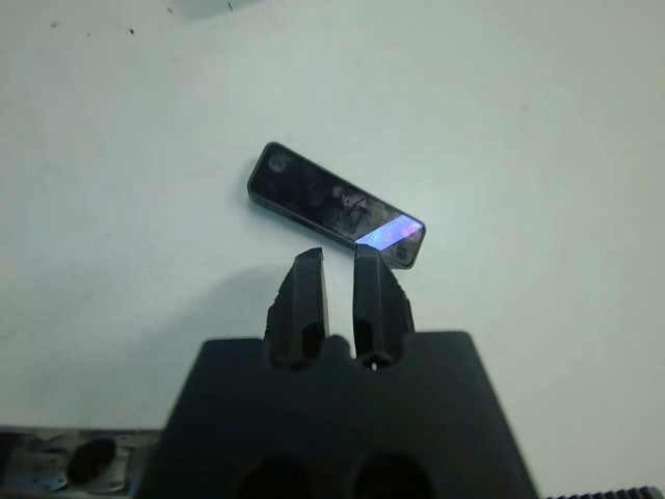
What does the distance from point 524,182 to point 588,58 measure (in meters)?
0.135

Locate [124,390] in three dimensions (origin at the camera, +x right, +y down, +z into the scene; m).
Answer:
(-0.092, 0.052, 0.129)

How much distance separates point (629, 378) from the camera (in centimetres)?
23.0

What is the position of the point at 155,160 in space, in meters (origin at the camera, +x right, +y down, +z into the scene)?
(-0.083, -0.047, 0.136)

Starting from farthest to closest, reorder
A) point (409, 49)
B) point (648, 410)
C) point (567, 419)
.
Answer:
point (648, 410) > point (567, 419) > point (409, 49)

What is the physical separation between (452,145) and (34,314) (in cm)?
22.1

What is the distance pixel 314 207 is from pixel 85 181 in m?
0.096

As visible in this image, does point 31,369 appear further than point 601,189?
No

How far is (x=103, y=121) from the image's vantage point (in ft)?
0.425

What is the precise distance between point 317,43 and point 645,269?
29.7cm

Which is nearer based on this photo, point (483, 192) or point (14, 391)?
point (14, 391)

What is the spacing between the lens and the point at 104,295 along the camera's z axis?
0.128m

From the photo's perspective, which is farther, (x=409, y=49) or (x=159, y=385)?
(x=409, y=49)

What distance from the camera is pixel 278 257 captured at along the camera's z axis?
152 millimetres

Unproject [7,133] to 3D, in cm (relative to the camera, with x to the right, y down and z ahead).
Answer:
(-13.5, -5.4, 11.8)

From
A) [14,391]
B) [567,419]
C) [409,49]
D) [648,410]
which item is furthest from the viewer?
[648,410]

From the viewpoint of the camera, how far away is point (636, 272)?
0.240 metres

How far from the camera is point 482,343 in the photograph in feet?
0.613

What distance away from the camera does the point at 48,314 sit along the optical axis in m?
0.121

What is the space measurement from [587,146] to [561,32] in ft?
0.291

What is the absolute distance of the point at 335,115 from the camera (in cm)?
16.3

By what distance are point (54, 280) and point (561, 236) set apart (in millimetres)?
284

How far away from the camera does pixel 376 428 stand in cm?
4.6
